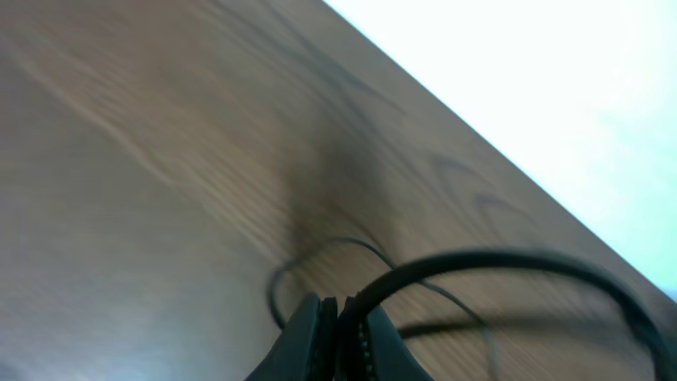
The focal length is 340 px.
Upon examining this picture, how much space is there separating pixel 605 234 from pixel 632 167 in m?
0.149

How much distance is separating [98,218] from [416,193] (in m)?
0.362

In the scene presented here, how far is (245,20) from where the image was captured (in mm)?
458

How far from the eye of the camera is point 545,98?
1.436 feet

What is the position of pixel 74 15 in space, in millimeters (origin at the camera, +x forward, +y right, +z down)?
(384, -301, -198)

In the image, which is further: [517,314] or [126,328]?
[517,314]

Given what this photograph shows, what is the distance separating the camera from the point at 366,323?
2.92 inches

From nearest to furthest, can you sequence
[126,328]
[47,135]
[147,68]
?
[126,328] → [47,135] → [147,68]

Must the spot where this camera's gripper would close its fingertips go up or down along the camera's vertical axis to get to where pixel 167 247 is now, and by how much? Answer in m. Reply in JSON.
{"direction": "down", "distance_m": 0.022}

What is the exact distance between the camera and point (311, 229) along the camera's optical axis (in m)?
0.397

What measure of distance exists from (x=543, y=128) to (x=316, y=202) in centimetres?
32.7

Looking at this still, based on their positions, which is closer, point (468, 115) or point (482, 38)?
point (482, 38)

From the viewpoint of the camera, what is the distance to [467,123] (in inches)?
20.96

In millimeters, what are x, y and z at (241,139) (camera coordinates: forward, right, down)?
(403, -117, -61)

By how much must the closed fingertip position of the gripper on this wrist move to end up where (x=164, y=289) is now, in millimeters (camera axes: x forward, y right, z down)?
(234, -169, 61)

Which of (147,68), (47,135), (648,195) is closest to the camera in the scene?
(47,135)

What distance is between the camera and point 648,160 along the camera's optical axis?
16.66 inches

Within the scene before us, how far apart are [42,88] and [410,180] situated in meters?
0.427

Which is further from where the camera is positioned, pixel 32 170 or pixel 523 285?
pixel 523 285

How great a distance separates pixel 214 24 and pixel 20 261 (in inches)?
13.07

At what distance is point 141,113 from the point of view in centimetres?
37.4

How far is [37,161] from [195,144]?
14.3 cm

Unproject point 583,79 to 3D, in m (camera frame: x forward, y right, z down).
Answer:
(0.398, 0.283, -0.130)

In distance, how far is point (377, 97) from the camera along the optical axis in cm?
49.2

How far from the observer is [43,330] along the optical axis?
0.951 feet

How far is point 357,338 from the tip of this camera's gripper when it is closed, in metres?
0.018

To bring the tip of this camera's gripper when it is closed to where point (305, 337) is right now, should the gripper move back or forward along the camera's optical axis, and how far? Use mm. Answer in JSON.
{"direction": "back", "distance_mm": 27}
